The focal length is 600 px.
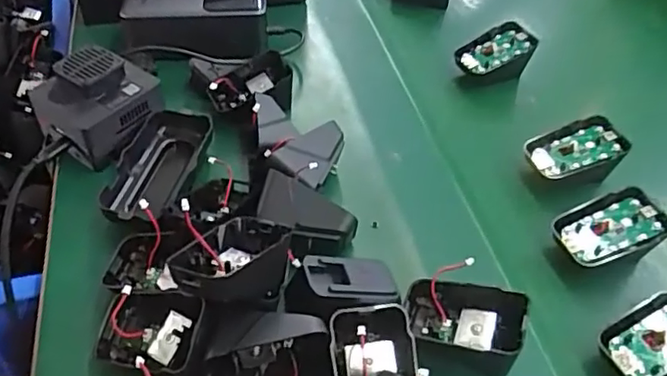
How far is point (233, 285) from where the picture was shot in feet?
1.123

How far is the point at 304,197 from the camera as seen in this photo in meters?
0.397

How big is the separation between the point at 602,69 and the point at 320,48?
1.583 ft

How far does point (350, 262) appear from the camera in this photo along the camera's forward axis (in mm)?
376

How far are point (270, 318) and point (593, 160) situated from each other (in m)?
0.287

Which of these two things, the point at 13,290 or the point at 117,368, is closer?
the point at 117,368

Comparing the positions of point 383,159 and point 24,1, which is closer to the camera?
point 383,159

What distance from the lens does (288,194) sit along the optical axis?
395mm

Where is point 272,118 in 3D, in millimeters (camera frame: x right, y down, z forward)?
(-46, -52, 448)

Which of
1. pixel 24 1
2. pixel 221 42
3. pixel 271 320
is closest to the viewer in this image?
pixel 271 320

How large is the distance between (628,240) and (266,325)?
0.833 ft

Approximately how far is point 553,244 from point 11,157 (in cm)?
46.7

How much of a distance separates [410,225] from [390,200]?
25mm

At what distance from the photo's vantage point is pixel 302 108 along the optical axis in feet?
1.727

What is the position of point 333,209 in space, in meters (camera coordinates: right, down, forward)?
(0.000, 0.014, 0.389)

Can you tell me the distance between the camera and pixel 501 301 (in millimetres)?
359

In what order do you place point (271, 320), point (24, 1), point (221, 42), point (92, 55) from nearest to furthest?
point (271, 320)
point (92, 55)
point (221, 42)
point (24, 1)

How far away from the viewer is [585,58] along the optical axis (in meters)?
0.897

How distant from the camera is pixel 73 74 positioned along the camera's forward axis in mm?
444

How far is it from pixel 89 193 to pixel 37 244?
0.094 metres

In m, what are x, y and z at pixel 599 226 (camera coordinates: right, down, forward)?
(0.180, 0.026, 0.423)

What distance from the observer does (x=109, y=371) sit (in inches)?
13.51

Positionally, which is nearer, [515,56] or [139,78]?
[139,78]
